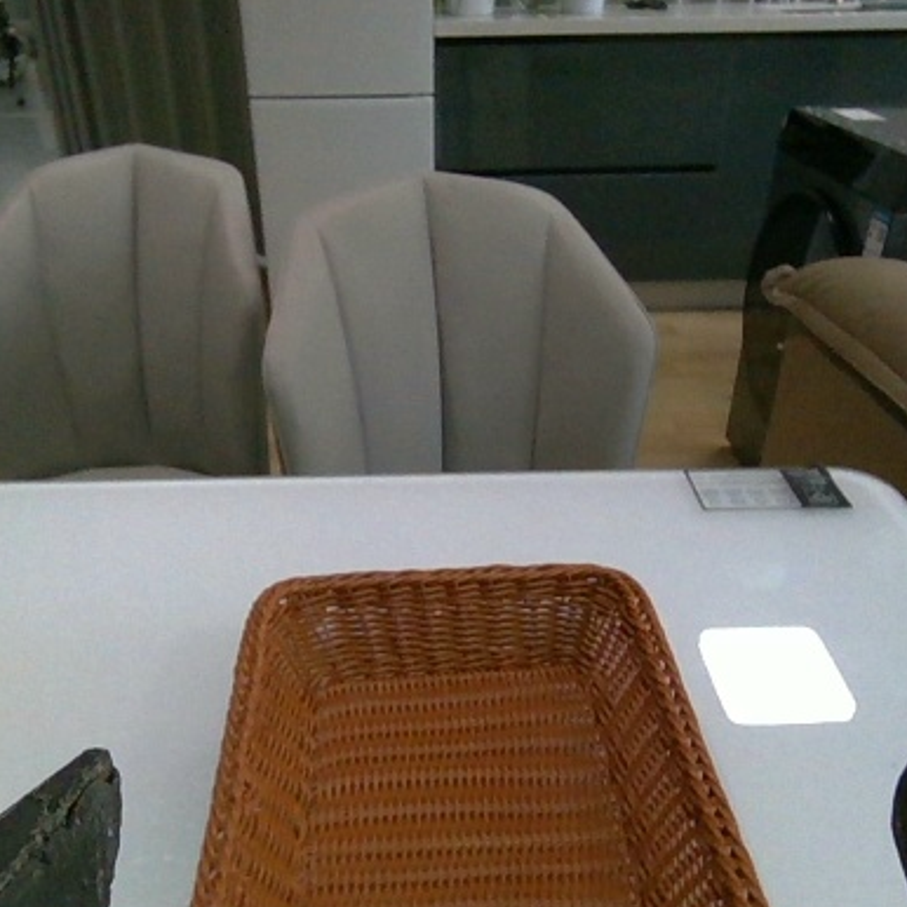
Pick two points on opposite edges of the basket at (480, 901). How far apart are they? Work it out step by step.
Physical span ≈ 24.0 cm
Opposite edges: (206, 846), (742, 842)
Apparent span = √((742 − 206)² + (846 − 842)²) = 536 px
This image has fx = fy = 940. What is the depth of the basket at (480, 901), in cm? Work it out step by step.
Depth = focal length × physical span / apparent span = 940 × 24.0 / 536 = 42.1 cm
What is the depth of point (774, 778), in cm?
54.4
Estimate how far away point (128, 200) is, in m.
1.330
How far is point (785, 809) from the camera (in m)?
0.524
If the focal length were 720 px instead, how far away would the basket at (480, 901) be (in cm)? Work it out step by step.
Depth = focal length × physical span / apparent span = 720 × 24.0 / 536 = 32.2 cm
